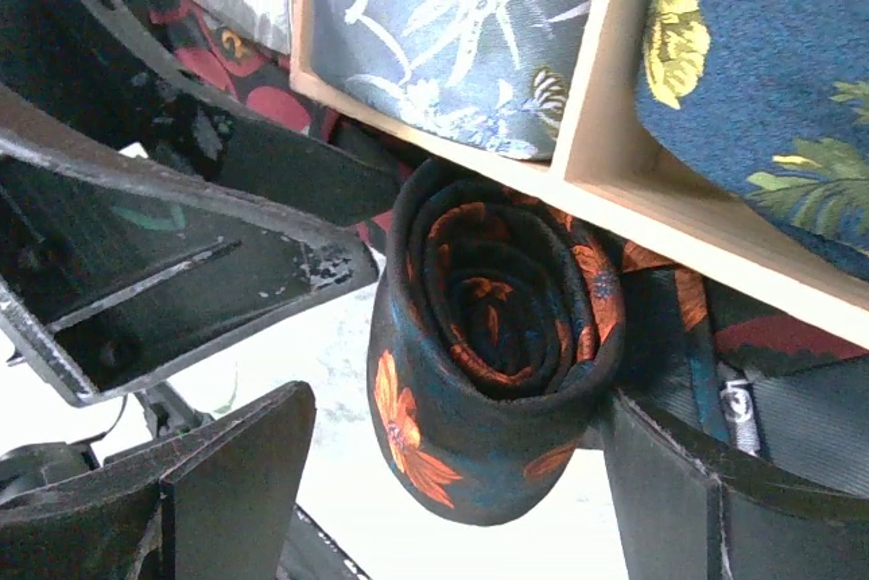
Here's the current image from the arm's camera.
(1) Where's the compartmented wooden tray seen at (612,178) relative to the claw, left or right?
Solution: right
(2) Distance from the jaw tips to the compartmented wooden tray seen at (612,178) along the approach axis? Answer in m.
Solution: 0.039 meters
